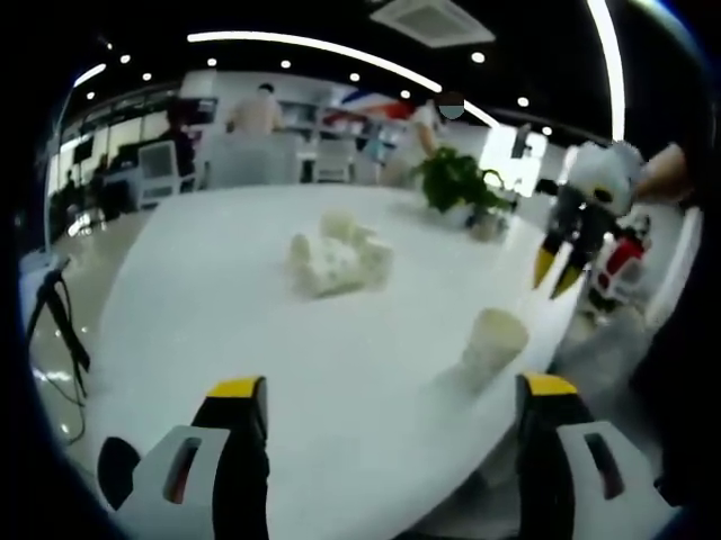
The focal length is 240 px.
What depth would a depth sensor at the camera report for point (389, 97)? 446.9 cm.
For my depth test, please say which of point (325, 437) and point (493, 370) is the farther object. Point (493, 370).
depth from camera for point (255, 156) 90.2 cm.
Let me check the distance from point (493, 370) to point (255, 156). 119.8 cm.
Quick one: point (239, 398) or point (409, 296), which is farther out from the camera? Point (409, 296).
